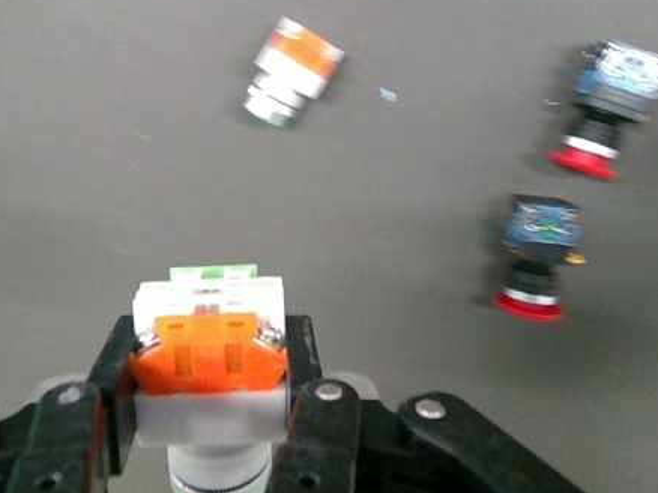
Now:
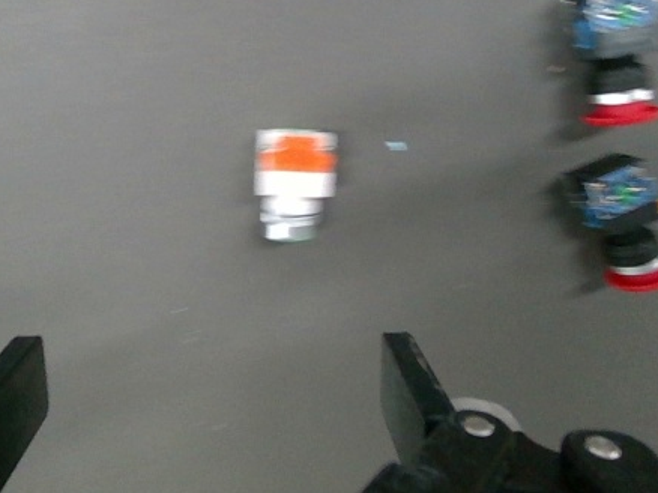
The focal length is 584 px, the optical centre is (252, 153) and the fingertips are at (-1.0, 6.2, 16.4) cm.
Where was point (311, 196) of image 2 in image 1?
[299, 90]
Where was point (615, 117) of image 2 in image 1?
[574, 162]
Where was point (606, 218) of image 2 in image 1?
[521, 240]
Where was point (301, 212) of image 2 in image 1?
[284, 101]
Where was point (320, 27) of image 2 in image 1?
out of view
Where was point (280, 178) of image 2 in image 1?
[281, 60]
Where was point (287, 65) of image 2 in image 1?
out of view
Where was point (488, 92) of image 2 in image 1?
[485, 91]
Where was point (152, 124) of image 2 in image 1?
out of view
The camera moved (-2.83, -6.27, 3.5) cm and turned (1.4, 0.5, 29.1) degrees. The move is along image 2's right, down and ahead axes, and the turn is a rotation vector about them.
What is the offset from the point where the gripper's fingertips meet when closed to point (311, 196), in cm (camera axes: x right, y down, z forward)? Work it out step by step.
In image 1: (299, 90)
Lens distortion: small
With the camera's turn undone = (299, 90) rotated by (-1.4, -0.5, -29.1) degrees = (261, 90)
Disparity in y = 90 - 196 = -106 px
Pixels from centre = 90 - 153 = -63 px
Depth = (focal length * move down - pixels from centre * move ahead) / disparity = (584 * (-6.27) - (-63) * 3.5) / (-106) = (-3661.68 - (-220.5)) / (-106) = -3441.18 / (-106) = 32.5 cm
Right of the camera = (x - centre x) * depth / focal length = (311 - 252) * 32.5 / 584 = 3.3 cm
Down from the camera = (y - centre y) * depth / focal length = (196 - 153) * 32.5 / 584 = 2.4 cm
Offset = (right, down, depth) - fingertips = (3.3, 2.4, 32.5) - (-1.0, 6.2, 16.4) = (4.3, -3.8, 16.1) cm
If I closed now, would that point be between the fingertips? no
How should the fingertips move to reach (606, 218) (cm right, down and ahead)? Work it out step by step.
In image 1: (521, 240)
Lens distortion: small
With the camera's turn undone = (521, 240) rotated by (-1.4, -0.5, -29.1) degrees = (527, 113)
Disparity in y = 113 - 218 = -105 px
Pixels from centre = 113 - 153 = -40 px
Depth = (focal length * move down - pixels from centre * move ahead) / disparity = (584 * (-6.27) - (-40) * 3.5) / (-105) = (-3661.68 - (-140)) / (-105) = -3521.68 / (-105) = 33.5 cm
Right of the camera ≈ 20.5 cm
Down from the camera ≈ 3.8 cm
Offset = (right, down, depth) - fingertips = (20.5, 3.8, 33.5) - (-1.0, 6.2, 16.4) = (21.5, -2.4, 17.1) cm
If I closed now, would that point be between the fingertips? no
